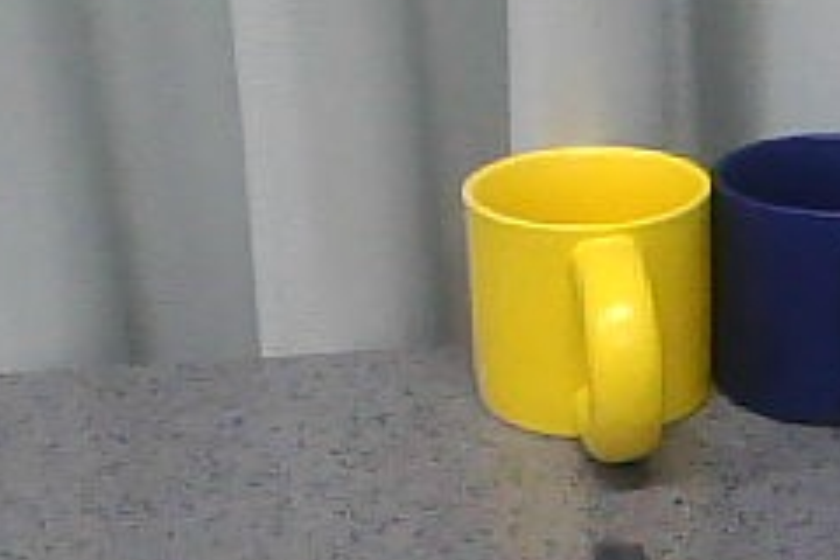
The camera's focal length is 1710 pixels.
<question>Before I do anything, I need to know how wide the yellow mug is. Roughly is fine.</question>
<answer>8 centimeters</answer>
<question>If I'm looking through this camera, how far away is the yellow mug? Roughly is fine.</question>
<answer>57 centimeters</answer>
